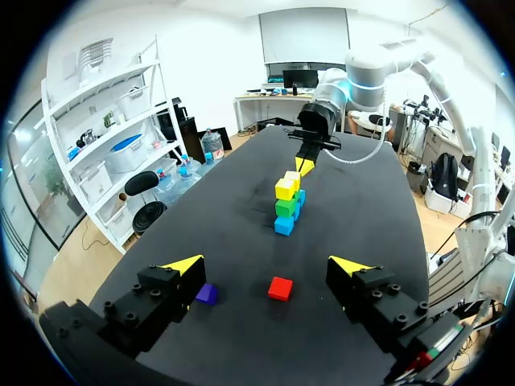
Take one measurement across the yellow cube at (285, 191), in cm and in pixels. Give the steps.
Real size ≈ 4.2 cm
Edge pixels: (285, 178), (285, 199)
Size in the image = 199 - 178 = 21 px
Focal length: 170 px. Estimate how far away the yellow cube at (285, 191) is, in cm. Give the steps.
Depth = focal length * real size / size in the image = 170 * 4.2 / 21 = 34.0 cm
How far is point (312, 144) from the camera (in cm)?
38.2
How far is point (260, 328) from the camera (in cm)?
20.4
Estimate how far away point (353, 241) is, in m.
0.31
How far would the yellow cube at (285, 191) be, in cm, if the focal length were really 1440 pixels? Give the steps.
Depth = focal length * real size / size in the image = 1440 * 4.2 / 21 = 288.0 cm
